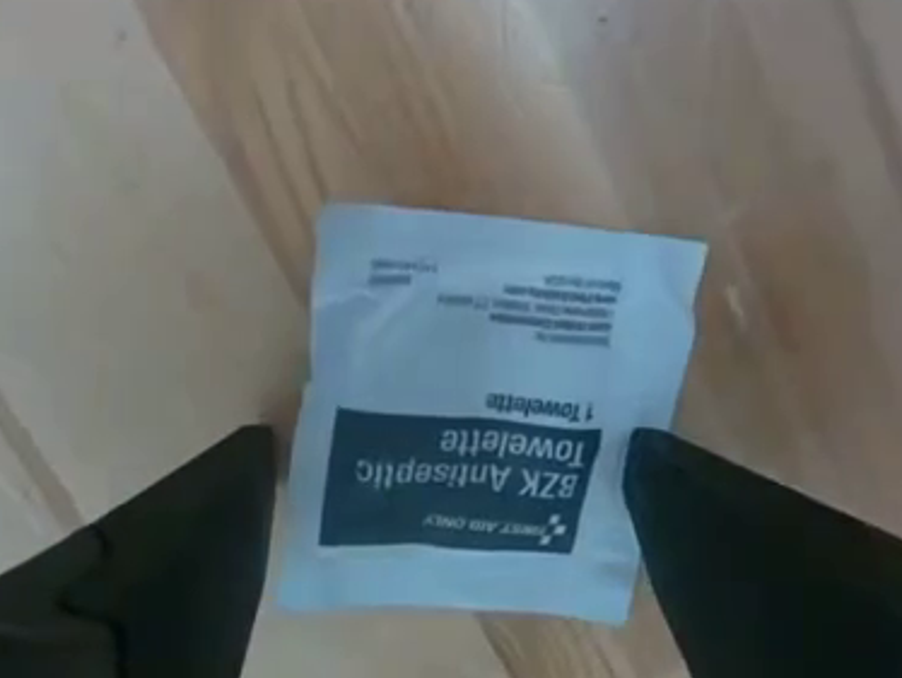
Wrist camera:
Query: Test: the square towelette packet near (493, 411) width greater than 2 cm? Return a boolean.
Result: true
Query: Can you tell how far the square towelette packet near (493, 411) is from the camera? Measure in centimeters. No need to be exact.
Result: 10 cm
